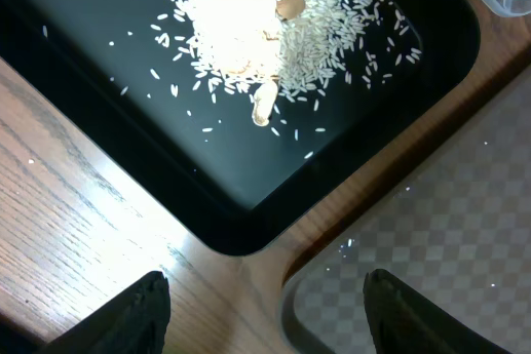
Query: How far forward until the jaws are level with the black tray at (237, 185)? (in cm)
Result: 12.6 cm
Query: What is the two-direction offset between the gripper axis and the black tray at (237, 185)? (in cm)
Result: 1.7 cm left, 3.6 cm down
